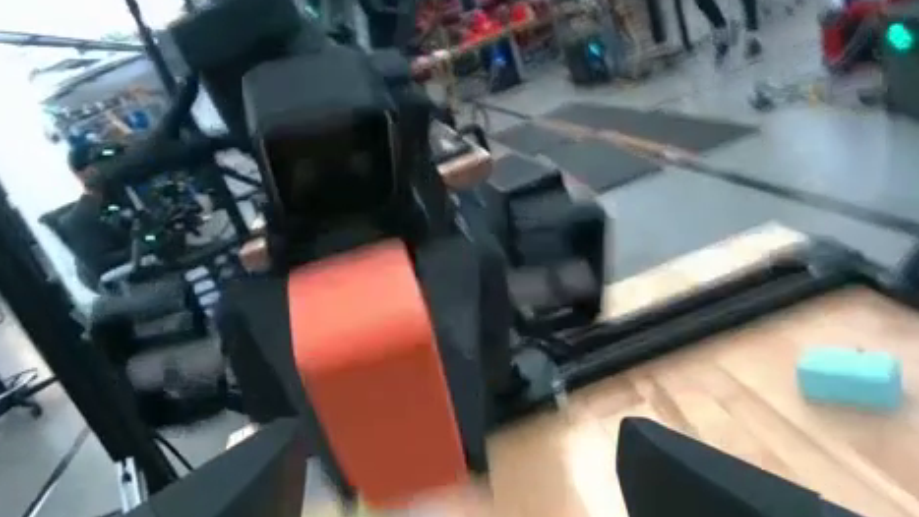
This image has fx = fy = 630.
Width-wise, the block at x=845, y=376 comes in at 4cm.
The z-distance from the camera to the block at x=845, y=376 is 47cm.
